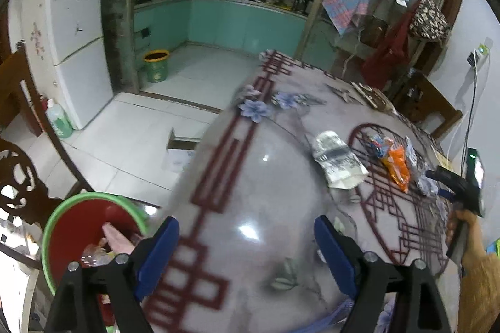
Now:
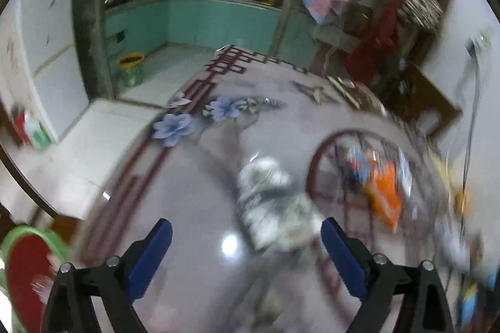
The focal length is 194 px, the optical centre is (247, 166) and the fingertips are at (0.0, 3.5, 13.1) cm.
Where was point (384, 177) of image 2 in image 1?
[397, 152]
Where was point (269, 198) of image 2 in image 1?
[335, 154]
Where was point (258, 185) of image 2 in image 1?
[327, 146]
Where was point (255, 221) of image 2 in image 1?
[328, 167]
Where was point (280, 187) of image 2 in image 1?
[341, 146]
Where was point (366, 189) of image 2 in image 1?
[385, 160]
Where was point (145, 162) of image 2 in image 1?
[241, 131]
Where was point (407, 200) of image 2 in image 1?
[413, 170]
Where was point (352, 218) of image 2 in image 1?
[377, 180]
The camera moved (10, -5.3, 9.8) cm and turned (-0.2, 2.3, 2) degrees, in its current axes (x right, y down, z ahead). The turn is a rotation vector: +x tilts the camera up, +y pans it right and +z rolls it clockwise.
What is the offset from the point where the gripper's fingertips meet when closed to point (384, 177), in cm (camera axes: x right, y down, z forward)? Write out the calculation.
In image 1: (397, 152)
Lens distortion: too large to triangulate
Estimated depth ≈ 21.1 cm
Right of the camera ≈ 18.1 cm
Down from the camera ≈ 1.4 cm
Offset = (right, down, depth) - fingertips = (18.1, 1.4, 21.1) - (0.0, 3.5, 13.1) = (18.1, -2.1, 8.0) cm
Would the fingertips close on that exact spot? no
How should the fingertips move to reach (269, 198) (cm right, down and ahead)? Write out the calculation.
In image 1: (335, 154)
Lens distortion: too large to triangulate
Estimated depth ≈ 18.7 cm
Right of the camera = (x - centre x) * depth / focal length = (269 - 247) * 18.7 / 194 = 2.1 cm
Down from the camera = (y - centre y) * depth / focal length = (198 - 166) * 18.7 / 194 = 3.1 cm
Offset = (right, down, depth) - fingertips = (2.1, 3.1, 18.7) - (0.0, 3.5, 13.1) = (2.1, -0.4, 5.6) cm
Would the fingertips close on that exact spot? no
